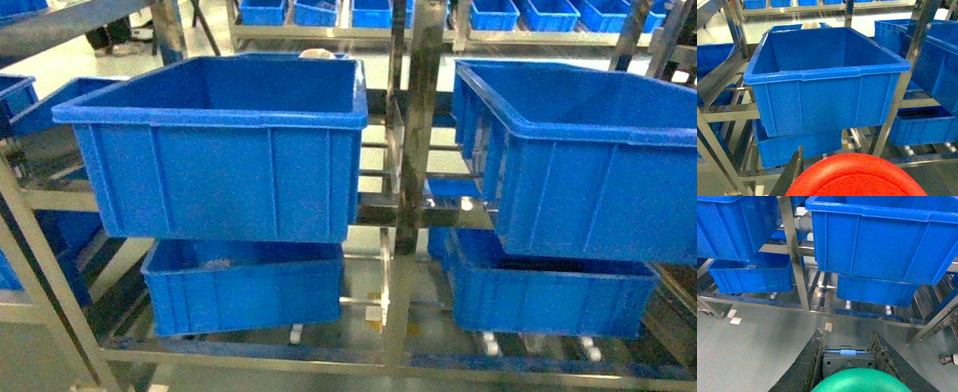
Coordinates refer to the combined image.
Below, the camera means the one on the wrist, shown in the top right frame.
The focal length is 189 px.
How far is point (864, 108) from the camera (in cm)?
45.2
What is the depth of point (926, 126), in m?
0.934
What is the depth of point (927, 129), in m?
0.944
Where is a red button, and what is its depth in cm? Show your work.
Pixel: (857, 191)
Edges: (789, 188), (922, 188)
Apparent span = 922 − 789 = 133 px
True span ≈ 4.9 cm
Distance from the camera = focal length × true span ÷ apparent span = 189 × 4.9 ÷ 133 = 7.0 cm
